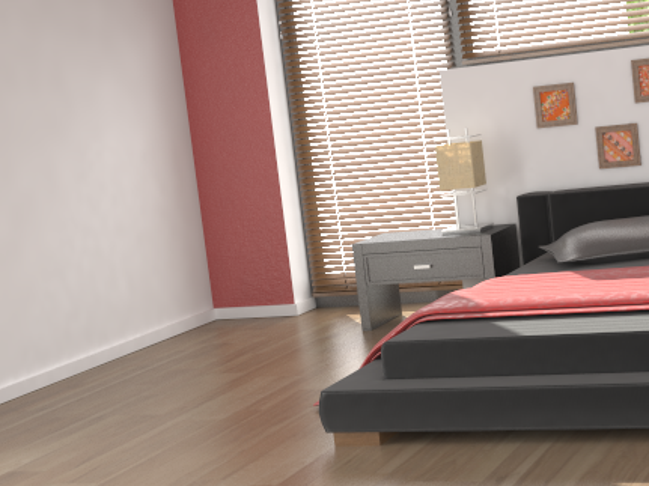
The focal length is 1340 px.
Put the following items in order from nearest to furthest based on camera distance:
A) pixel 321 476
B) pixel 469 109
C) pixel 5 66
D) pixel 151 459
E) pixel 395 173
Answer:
1. pixel 321 476
2. pixel 151 459
3. pixel 5 66
4. pixel 469 109
5. pixel 395 173

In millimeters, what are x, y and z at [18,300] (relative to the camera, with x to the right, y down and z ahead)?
(-1323, 250, 5923)

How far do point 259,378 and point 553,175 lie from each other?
1.81 metres

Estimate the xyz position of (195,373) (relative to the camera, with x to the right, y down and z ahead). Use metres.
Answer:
(-0.56, 0.57, 5.87)

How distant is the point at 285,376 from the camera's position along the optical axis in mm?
5548

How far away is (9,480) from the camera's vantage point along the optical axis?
14.5 ft

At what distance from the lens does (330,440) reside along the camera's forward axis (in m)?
4.40

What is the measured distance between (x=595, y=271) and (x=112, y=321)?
2.54m

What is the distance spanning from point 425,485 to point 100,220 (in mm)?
3168

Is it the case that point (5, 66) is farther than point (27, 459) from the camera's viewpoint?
Yes

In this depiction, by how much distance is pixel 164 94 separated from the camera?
7093 millimetres

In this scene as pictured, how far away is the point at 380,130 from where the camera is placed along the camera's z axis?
276 inches

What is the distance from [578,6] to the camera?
647cm

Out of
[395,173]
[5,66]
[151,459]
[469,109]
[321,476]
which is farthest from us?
[395,173]

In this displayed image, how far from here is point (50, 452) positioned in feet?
15.6

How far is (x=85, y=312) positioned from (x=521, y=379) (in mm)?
2850

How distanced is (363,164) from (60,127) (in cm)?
163

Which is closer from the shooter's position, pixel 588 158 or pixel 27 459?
pixel 27 459

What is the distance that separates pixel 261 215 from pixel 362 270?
39.2 inches

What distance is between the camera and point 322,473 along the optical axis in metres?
4.01

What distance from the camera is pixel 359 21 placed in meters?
6.98

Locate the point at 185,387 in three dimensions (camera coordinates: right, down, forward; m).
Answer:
(-0.57, 0.60, 5.59)

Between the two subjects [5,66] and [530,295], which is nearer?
[530,295]
